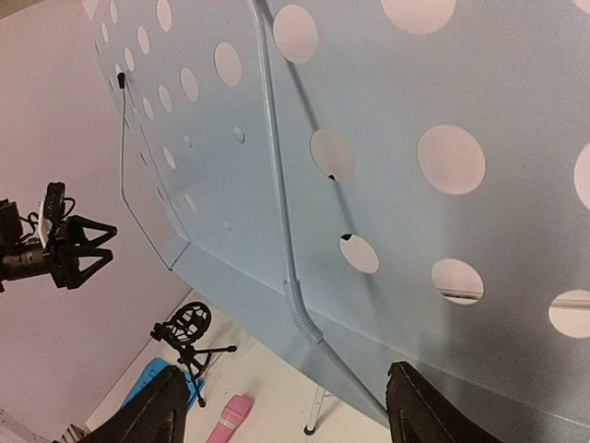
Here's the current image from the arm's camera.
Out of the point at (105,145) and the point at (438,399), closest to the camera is the point at (438,399).
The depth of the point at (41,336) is 23.1 in.
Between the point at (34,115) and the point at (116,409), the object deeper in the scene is the point at (116,409).
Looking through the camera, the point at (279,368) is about 25.4 in away.
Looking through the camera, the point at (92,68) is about 25.5 in away.
